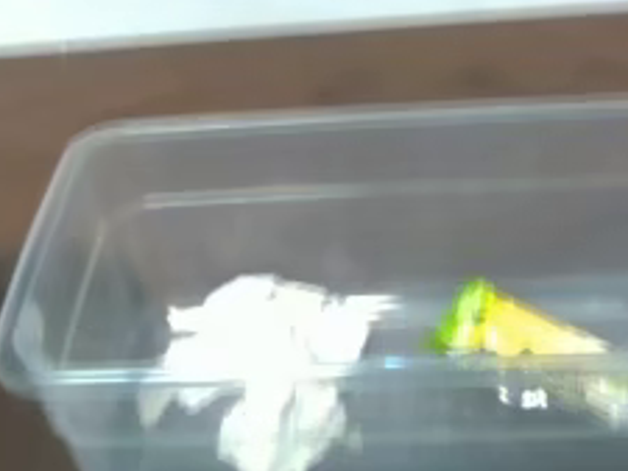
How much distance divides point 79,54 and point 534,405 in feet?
1.518

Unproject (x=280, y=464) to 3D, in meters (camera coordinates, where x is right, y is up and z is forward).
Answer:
(-0.010, -0.069, 0.267)

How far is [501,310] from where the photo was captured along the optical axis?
0.361 m

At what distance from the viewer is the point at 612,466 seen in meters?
0.271

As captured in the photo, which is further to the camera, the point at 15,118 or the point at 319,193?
the point at 15,118

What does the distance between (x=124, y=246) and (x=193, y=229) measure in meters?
0.028

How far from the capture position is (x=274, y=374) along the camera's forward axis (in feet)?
0.794

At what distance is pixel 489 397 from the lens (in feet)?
0.824

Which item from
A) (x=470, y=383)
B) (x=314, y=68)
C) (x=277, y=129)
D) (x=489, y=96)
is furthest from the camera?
(x=314, y=68)

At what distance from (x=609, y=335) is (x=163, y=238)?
0.190 m

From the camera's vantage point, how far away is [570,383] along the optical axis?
250 millimetres

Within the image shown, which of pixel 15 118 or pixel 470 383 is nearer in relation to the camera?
pixel 470 383

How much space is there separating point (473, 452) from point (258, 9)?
0.421 m

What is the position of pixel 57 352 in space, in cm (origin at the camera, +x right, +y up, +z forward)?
(-8.2, -3.8, 28.7)

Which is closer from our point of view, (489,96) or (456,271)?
(456,271)

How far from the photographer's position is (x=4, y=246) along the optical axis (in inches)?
18.21

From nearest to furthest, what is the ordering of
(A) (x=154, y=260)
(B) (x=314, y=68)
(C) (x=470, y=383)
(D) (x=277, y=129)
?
(C) (x=470, y=383) → (D) (x=277, y=129) → (A) (x=154, y=260) → (B) (x=314, y=68)

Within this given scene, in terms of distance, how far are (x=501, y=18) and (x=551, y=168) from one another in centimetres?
29.6

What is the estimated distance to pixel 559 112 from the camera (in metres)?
0.338

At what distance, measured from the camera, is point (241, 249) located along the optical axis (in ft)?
1.216

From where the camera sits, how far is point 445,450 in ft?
0.867

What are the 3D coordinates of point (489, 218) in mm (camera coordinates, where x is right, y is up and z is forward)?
(71, 6, 366)

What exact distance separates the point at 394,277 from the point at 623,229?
95mm
